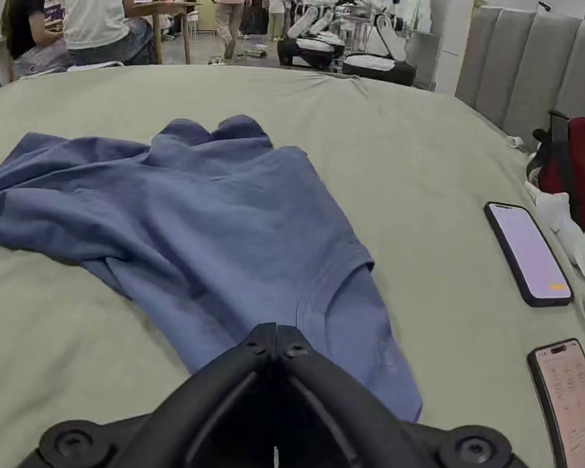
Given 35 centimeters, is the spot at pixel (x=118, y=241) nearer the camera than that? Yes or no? yes
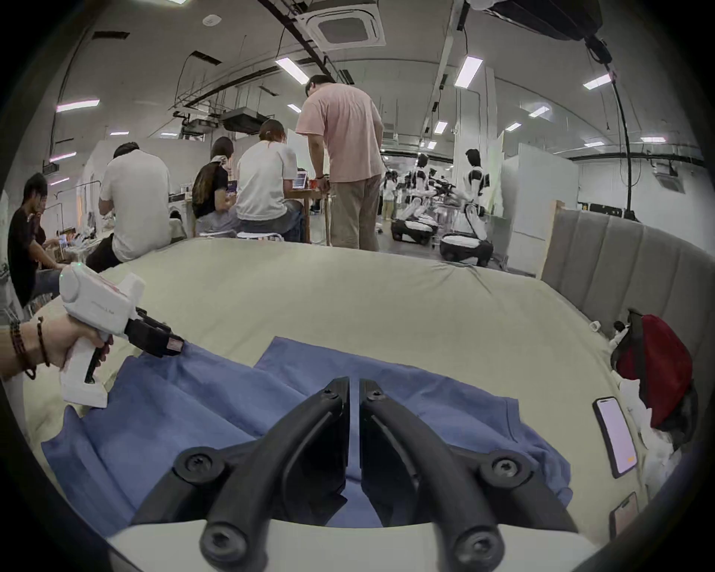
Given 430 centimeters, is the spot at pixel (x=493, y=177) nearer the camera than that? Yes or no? yes
